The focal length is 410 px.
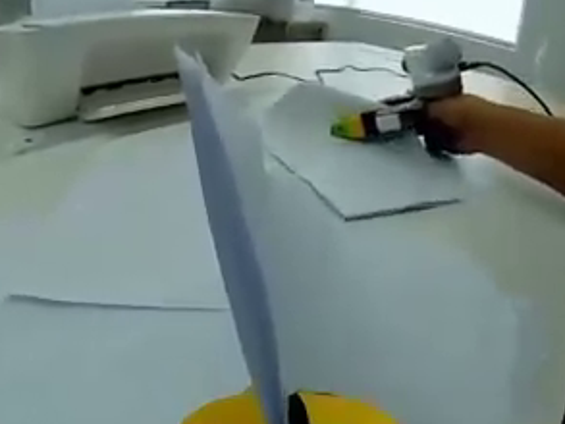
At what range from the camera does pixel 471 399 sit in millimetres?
190

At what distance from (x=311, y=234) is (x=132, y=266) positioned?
0.464 feet

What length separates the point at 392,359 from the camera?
21.6cm

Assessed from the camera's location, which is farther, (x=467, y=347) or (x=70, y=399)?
(x=467, y=347)

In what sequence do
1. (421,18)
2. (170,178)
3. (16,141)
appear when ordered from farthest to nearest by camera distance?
(421,18) → (16,141) → (170,178)

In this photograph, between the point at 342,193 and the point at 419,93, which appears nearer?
the point at 342,193

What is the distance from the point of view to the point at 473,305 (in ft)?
0.85

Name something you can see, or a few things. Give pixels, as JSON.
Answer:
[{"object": "sheet", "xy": [238, 222]}]

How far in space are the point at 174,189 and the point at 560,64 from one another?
2331 millimetres

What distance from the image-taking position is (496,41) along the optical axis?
198.7 cm

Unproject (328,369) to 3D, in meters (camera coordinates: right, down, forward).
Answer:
(0.025, 0.085, 0.208)

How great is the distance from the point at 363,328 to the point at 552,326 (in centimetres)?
14.9

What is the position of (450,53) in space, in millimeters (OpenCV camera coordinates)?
(202, -190, 431)

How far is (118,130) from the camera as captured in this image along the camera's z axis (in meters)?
0.51

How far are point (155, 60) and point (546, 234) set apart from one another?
61.0 cm

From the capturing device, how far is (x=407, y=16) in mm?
2294

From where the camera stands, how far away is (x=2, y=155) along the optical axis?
0.41 metres

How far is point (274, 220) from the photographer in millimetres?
337
